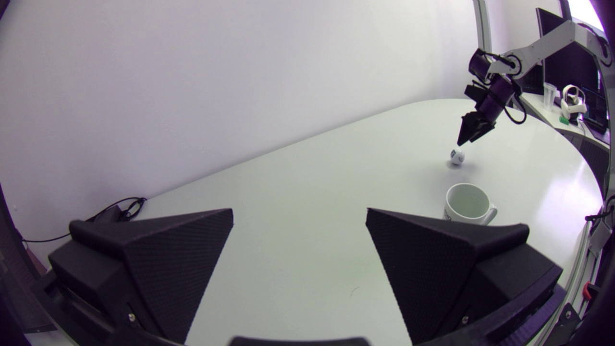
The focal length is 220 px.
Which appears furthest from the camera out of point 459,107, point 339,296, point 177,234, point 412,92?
point 412,92

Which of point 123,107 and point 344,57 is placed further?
point 344,57

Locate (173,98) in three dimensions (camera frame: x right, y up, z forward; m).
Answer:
(-0.389, 0.183, 0.586)

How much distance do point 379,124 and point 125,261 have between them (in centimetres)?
81.0

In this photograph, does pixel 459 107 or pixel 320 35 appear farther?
pixel 459 107

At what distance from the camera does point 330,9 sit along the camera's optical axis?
61.0 centimetres

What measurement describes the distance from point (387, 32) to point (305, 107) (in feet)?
1.486

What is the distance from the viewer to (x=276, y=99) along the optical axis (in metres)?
0.700

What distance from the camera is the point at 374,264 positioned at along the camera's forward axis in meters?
0.323

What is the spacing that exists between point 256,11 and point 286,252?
2.149ft

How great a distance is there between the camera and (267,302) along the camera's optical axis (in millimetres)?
305

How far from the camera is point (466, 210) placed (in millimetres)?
291

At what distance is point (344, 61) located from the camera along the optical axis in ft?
2.329

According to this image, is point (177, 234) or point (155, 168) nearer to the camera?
point (177, 234)

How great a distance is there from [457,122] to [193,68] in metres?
0.911

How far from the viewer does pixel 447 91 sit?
3.062ft

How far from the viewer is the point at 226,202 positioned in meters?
0.571

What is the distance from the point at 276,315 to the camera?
0.282 m

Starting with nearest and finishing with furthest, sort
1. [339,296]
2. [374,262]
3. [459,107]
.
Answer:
[339,296] < [374,262] < [459,107]

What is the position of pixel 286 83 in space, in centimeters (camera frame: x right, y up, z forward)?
(-3.9, 24.2, 68.5)

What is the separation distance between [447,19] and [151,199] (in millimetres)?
1575

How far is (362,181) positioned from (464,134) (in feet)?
0.909

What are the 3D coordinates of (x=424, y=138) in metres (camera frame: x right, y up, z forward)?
(0.401, 0.061, 0.609)
